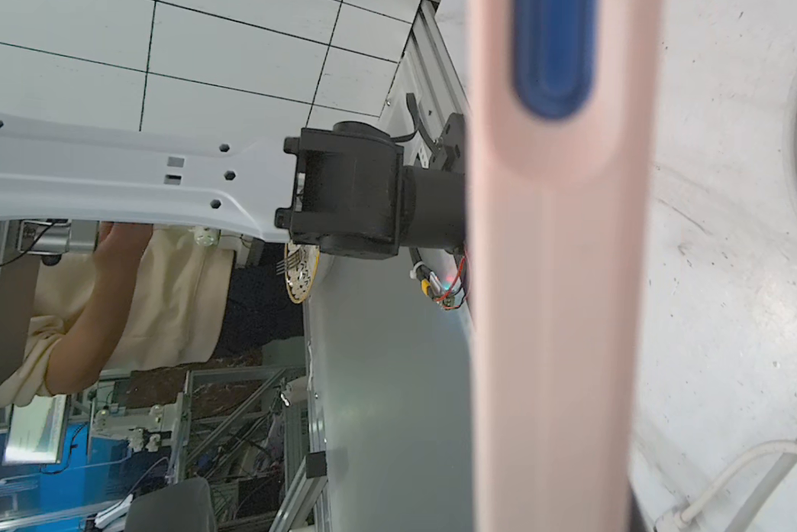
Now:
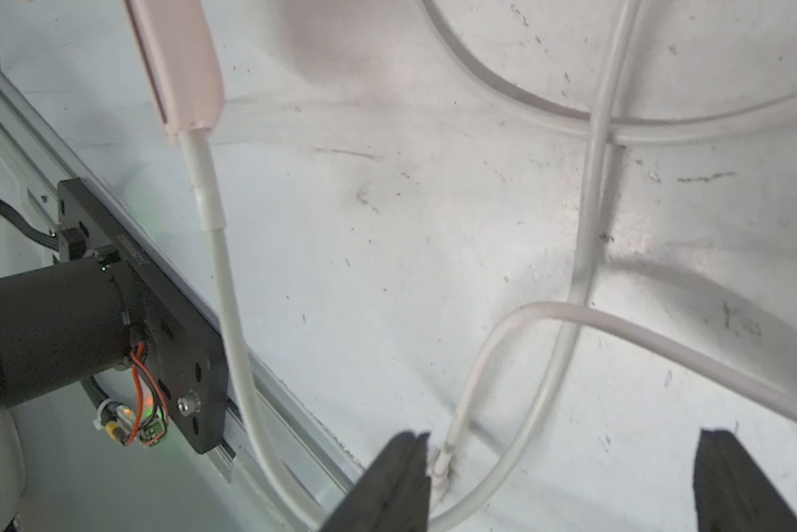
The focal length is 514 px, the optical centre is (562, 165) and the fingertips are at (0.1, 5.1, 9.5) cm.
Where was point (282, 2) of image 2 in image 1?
[678, 98]
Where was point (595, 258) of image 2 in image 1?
out of view
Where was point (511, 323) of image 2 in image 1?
[768, 398]
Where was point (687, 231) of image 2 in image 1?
out of view
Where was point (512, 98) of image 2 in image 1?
out of view
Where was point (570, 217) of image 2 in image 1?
out of view
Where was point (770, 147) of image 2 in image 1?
out of view
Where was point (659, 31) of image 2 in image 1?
out of view
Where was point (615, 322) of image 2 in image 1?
out of view
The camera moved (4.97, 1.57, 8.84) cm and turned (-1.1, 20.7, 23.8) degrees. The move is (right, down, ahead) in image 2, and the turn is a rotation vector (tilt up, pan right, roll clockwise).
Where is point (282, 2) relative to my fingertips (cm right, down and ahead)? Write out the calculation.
In image 1: (678, 98)
Lens distortion: small
Without the rotation = (678, 98) rotated by (1.1, -20.7, -23.8) degrees = (456, 86)
Parallax in x = 456 - 282 = 174 px
Pixels from centre = 456 - 562 = -106 px
Depth = (focal length · move right - pixels from centre · move ahead) / parallax = (514 · 4.97 - (-106) · 8.84) / 174 = (2554.58 - (-937.04)) / 174 = 3491.62 / 174 = 20.1 cm
Right of the camera ≈ -11.0 cm
Down from the camera ≈ -5.9 cm
Offset = (right, down, depth) - fingertips = (-11.0, -5.9, 20.1) - (0.1, 5.1, 9.5) = (-11.1, -11.0, 10.6) cm
Would closing now pinch that exact spot? no
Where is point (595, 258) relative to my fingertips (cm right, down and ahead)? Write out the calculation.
In image 1: out of view, so can't triangulate
Depth ≈ 13.9 cm
Right of the camera = (x - centre x) · depth / focal length = (595 - 562) · 13.9 / 514 = 0.9 cm
Down from the camera = (y - centre y) · depth / focal length = (258 - 165) · 13.9 / 514 = 2.5 cm
Offset = (right, down, depth) - fingertips = (0.9, 2.5, 13.9) - (0.1, 5.1, 9.5) = (0.8, -2.6, 4.4) cm
Would closing now pinch that exact spot? no
